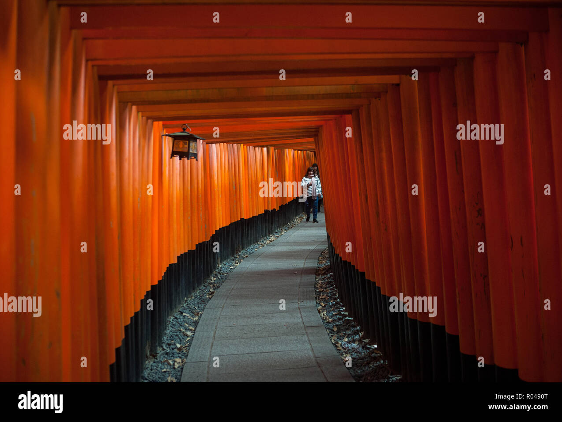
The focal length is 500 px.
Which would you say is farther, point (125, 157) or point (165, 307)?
point (165, 307)

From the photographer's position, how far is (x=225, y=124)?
23.1 feet

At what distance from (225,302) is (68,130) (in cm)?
575

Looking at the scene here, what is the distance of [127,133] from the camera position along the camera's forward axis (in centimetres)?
470

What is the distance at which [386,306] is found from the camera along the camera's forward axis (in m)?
5.44

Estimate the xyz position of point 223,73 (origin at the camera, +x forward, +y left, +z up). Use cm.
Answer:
(394, 45, 107)

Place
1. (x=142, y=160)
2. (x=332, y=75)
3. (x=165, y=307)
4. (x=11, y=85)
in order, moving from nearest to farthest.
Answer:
(x=11, y=85) < (x=332, y=75) < (x=142, y=160) < (x=165, y=307)

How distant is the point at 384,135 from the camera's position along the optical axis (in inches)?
201

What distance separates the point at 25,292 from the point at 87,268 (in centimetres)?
116

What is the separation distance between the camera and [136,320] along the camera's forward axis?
5.07 metres

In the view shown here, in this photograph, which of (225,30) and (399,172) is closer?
(225,30)

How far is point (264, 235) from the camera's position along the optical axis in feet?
52.1

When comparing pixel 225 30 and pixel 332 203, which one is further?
pixel 332 203

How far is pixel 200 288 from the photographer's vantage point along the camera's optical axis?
9.42 metres

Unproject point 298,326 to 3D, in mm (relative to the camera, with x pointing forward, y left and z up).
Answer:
(6753, -237, -1551)

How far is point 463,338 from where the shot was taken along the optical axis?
145 inches

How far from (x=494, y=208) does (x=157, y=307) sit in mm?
4300

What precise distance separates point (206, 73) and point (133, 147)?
1.58 m

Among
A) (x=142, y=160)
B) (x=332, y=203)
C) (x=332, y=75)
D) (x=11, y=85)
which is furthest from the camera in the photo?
(x=332, y=203)

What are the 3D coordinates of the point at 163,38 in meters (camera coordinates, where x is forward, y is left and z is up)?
(2.96, 0.69, 1.01)

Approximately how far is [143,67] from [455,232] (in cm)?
262

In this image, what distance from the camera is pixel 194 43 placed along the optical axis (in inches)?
132

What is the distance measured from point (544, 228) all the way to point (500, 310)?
0.70 m
